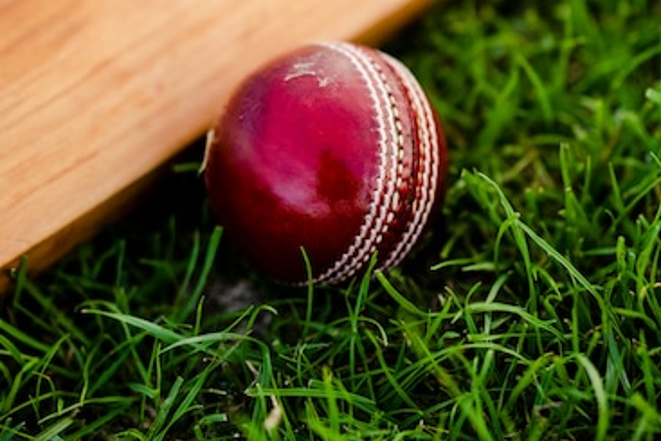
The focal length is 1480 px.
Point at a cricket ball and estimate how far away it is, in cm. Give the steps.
Location: (326, 164)
Edges: (240, 249), (415, 78)
Span in pixels = sqrt((415 - 240)^2 + (249 - 78)^2) = 245 px
True span: about 7.1 cm
Distance from the camera = focal length * true span / span in pixels = 1480 * 7.1 / 245 = 42.9 cm
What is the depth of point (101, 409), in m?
0.448
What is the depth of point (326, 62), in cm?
44.1
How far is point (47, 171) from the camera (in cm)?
45.8
